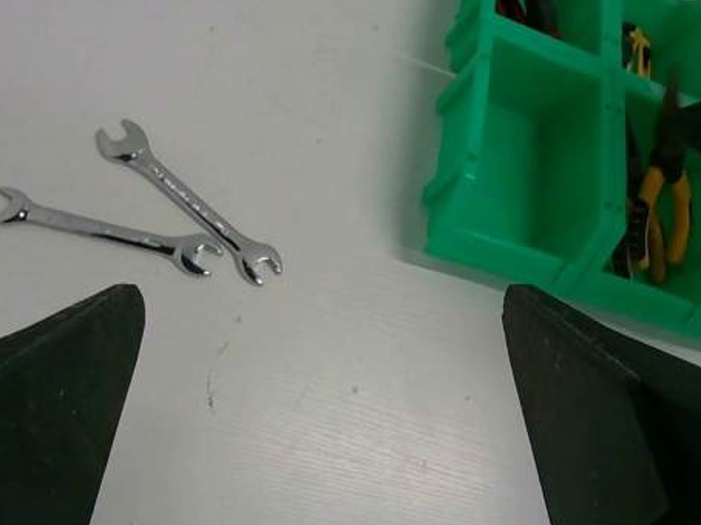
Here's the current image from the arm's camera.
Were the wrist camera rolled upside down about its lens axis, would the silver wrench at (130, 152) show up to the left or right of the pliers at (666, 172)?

right

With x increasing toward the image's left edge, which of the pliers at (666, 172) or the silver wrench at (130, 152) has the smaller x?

the pliers

